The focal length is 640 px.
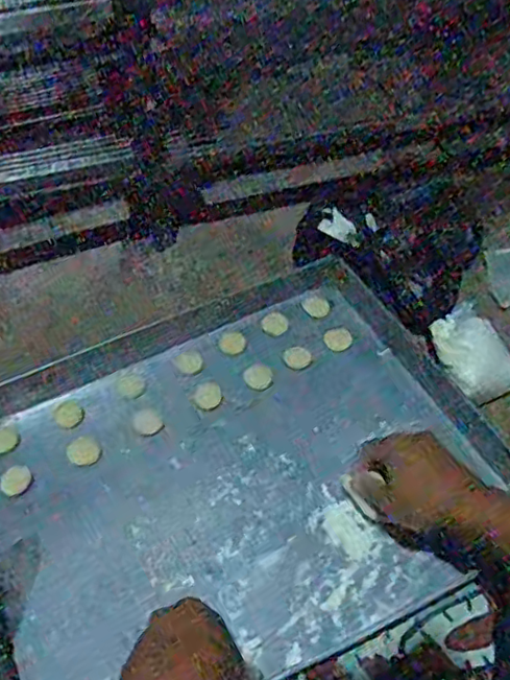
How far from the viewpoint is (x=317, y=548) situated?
0.626 meters

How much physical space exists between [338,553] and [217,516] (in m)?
0.127

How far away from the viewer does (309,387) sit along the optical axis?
756mm

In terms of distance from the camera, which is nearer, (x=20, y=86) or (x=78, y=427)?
(x=78, y=427)

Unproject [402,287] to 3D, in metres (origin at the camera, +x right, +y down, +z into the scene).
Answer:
(0.180, -0.064, 0.788)

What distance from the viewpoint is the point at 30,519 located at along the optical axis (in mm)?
660

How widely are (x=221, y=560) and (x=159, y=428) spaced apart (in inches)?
6.83

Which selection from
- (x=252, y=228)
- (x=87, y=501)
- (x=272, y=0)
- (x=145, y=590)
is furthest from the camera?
(x=252, y=228)

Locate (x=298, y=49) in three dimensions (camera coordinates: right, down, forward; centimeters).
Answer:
(5.5, -36.4, 80.5)

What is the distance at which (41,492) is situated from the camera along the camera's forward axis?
68.2cm

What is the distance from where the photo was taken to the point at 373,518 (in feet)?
2.095

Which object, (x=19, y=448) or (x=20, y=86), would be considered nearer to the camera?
(x=19, y=448)

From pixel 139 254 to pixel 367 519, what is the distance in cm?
49.1

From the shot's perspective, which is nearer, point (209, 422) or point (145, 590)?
point (145, 590)

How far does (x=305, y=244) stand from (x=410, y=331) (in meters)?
0.191

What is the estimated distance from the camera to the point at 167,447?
71.1 centimetres

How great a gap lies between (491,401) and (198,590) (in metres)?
0.373

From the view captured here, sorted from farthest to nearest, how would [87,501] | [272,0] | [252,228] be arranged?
[252,228], [272,0], [87,501]

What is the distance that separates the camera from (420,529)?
2.050 feet

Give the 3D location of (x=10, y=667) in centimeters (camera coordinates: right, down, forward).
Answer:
(-21.6, 29.1, 55.6)

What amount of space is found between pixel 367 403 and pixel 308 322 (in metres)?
0.139

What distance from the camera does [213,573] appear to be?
0.613 m

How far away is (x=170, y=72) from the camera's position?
0.835 m
